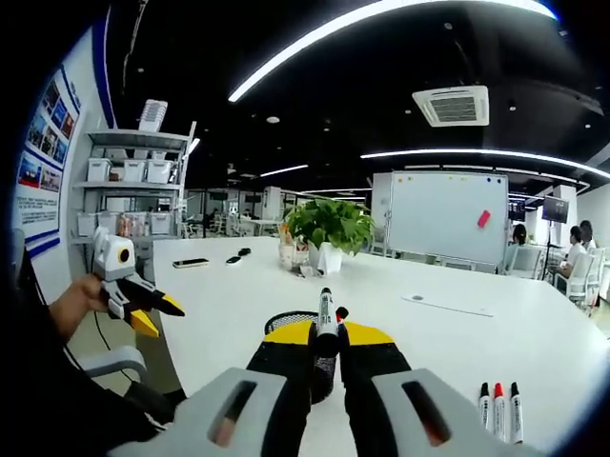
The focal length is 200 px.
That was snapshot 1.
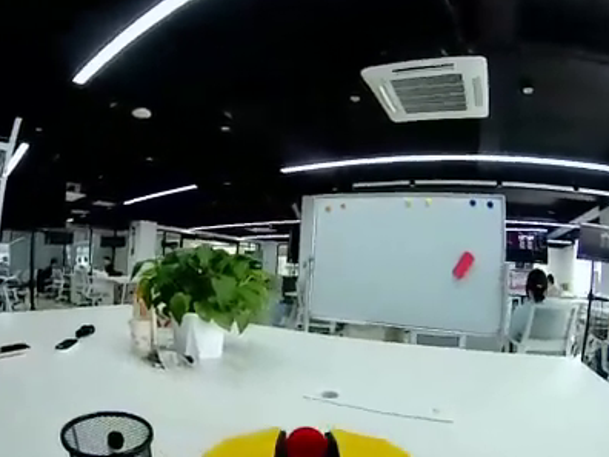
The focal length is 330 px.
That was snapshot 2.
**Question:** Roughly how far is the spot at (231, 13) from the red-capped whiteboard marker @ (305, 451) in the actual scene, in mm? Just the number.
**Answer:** 2528

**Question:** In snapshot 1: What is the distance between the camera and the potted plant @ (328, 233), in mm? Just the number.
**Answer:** 738

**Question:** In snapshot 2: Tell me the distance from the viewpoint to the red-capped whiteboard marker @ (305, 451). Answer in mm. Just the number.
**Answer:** 90

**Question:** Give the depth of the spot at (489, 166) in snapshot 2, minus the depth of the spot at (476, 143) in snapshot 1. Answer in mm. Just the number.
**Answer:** 1573

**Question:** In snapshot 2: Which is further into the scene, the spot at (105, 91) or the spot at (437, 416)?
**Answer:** spot at (105, 91)

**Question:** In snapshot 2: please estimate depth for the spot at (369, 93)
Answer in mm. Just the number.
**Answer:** 2889

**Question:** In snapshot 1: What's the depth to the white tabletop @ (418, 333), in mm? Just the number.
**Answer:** 348

